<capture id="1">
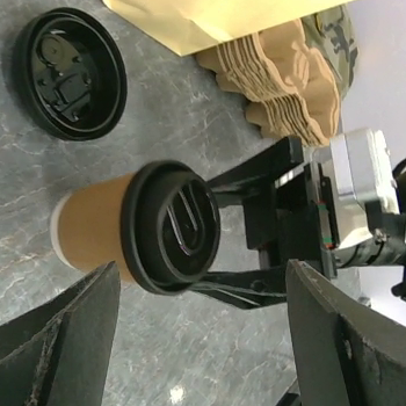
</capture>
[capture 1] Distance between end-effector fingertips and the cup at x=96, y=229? I estimate 15.3 cm.
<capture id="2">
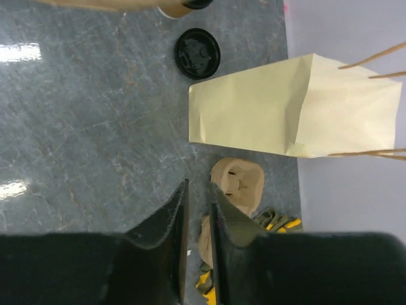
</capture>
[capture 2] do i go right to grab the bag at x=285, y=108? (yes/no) yes
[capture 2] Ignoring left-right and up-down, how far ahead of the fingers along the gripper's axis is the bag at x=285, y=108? About 14.3 cm.
